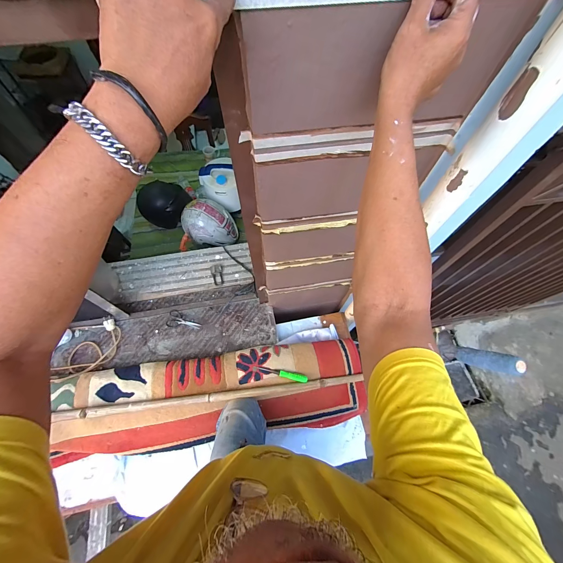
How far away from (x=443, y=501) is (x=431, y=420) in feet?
0.170

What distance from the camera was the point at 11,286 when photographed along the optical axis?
173mm

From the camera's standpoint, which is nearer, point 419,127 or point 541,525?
point 419,127

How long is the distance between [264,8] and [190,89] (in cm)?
15.1

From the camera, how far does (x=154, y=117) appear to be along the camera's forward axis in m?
0.193

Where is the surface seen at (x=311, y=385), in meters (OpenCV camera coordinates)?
(0.101, 0.354, 0.871)

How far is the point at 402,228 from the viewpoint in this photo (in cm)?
28.1

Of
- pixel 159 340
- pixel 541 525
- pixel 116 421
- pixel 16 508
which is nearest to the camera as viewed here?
pixel 16 508

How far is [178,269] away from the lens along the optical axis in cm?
117.9

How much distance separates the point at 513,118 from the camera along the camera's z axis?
1.098 ft

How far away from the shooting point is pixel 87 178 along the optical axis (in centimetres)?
18.6

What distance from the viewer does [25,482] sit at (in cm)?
16.3

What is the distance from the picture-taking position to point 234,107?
1.251 ft

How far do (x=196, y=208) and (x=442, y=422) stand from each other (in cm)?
142.3

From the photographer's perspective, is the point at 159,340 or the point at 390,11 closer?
the point at 390,11

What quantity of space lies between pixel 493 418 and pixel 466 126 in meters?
2.223

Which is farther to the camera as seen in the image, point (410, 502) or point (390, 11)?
point (390, 11)

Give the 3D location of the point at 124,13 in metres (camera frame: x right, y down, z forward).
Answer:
(-0.111, -0.190, 0.181)

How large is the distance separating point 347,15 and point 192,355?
1019 mm

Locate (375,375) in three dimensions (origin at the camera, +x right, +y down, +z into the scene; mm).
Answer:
(94, 93, 254)

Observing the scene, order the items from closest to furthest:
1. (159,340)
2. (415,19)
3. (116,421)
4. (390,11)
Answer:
(415,19), (390,11), (116,421), (159,340)

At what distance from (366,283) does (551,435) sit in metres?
2.551

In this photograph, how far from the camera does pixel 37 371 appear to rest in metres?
0.199
